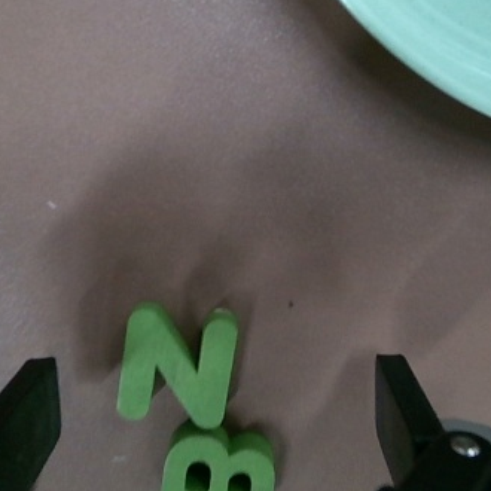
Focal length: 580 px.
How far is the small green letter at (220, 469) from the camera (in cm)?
16.3
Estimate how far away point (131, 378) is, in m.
0.155
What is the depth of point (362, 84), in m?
0.154
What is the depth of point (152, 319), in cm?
15.3
